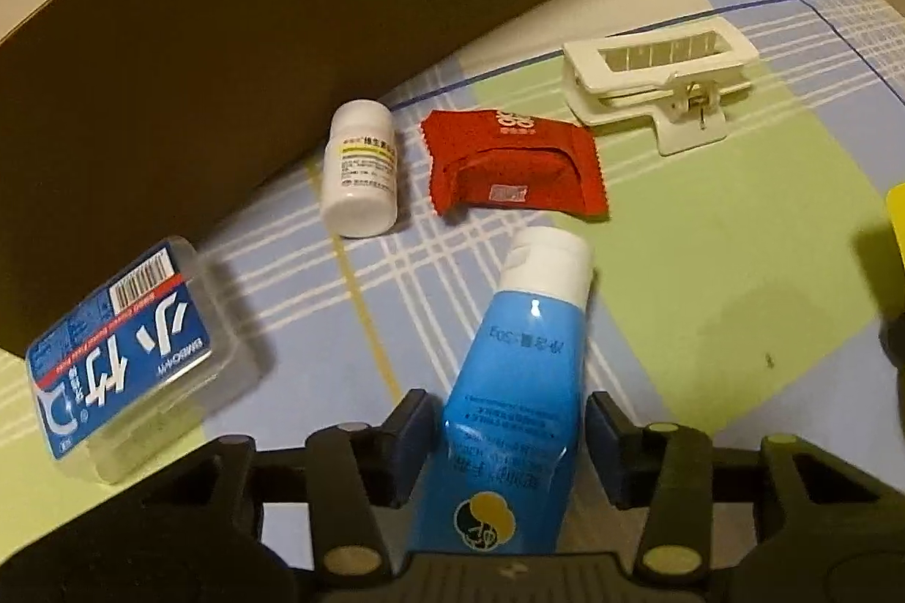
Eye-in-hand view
- In the camera image, which one lacks the other on its left side: the small white bottle near (359, 189) or the red packet near (497, 159)?
- the small white bottle
- A speaker who always confuses left and right asks for 'the left one' of the red packet near (497, 159) and the small white bottle near (359, 189) in this picture. Which do they actually want, the red packet near (497, 159) or the small white bottle near (359, 189)?
- the red packet
